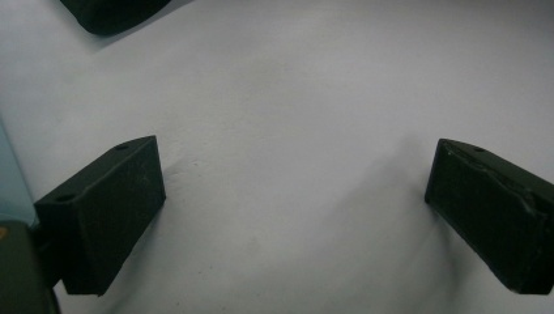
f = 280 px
Which one is less deep in the scene, the spot at pixel (x=519, y=47) or the spot at pixel (x=476, y=278)?

the spot at pixel (x=476, y=278)

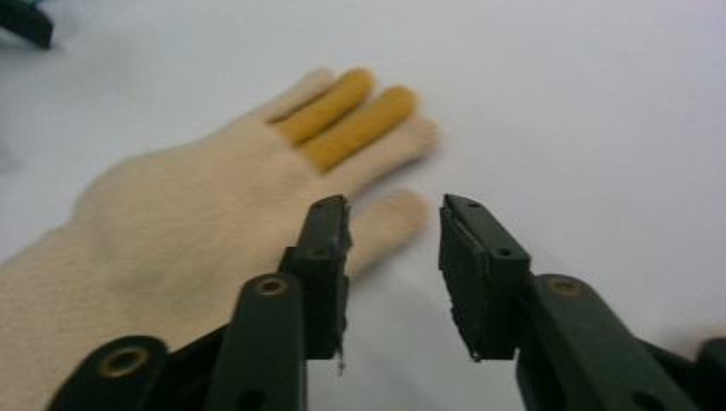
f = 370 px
Which one is less deep in the scene, the spot at pixel (x=601, y=185) or the spot at pixel (x=331, y=305)?

the spot at pixel (x=331, y=305)

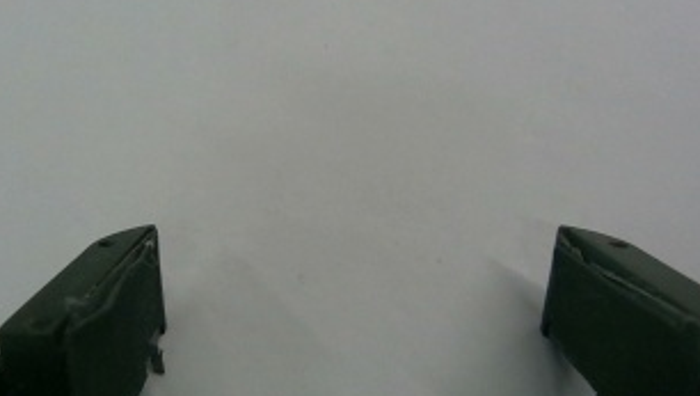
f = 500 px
Which one is less deep in the scene, the spot at pixel (x=115, y=264) or the spot at pixel (x=204, y=214)?

the spot at pixel (x=115, y=264)

